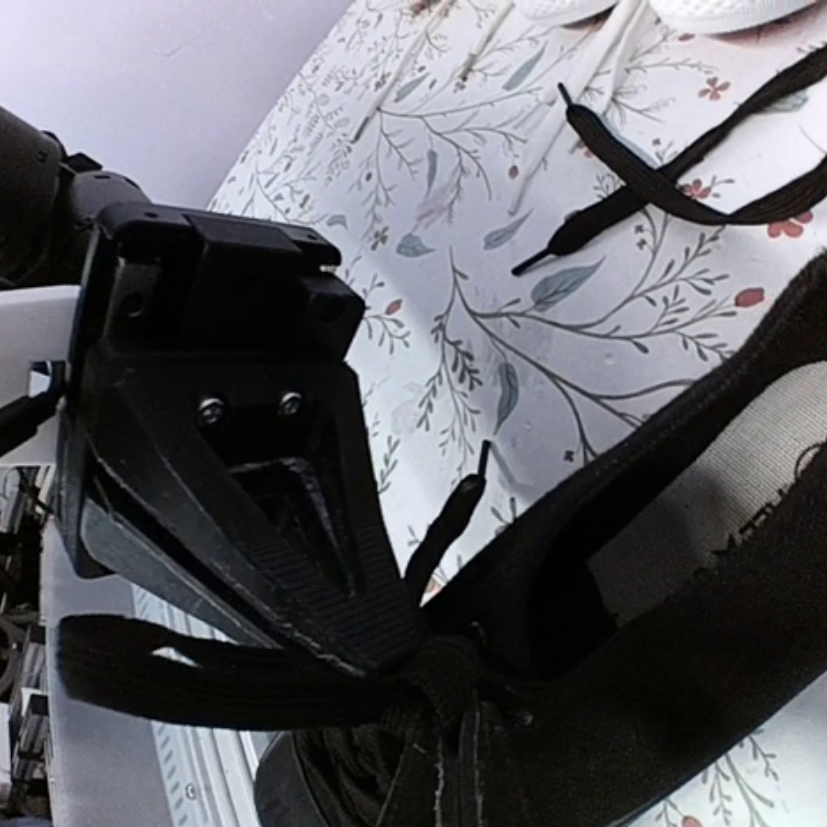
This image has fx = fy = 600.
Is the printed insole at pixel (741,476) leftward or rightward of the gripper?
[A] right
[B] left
[A] right
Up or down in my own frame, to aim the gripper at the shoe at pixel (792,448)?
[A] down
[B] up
[B] up
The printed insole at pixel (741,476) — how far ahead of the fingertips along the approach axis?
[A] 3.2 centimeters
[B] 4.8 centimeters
[B] 4.8 centimeters
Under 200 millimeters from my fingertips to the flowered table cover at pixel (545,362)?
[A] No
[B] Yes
[B] Yes
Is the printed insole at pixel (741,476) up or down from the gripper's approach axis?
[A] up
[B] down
[A] up
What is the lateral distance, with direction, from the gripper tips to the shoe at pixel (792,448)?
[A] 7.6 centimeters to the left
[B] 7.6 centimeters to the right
[B] 7.6 centimeters to the right
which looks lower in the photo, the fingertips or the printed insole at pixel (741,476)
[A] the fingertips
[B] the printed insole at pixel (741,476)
[A] the fingertips
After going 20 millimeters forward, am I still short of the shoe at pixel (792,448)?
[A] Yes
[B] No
[A] Yes
